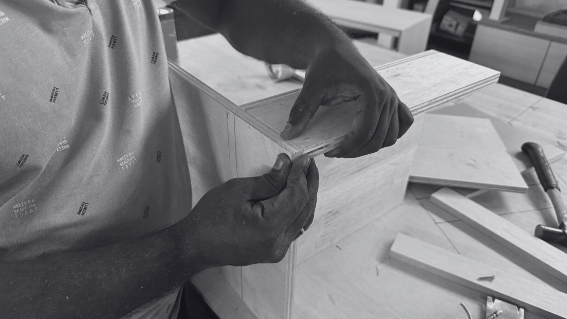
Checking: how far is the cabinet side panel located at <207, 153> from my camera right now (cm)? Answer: about 72.8 cm
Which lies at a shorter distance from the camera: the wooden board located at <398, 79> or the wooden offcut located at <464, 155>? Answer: the wooden board
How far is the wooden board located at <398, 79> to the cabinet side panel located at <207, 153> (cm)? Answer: about 33.1 cm
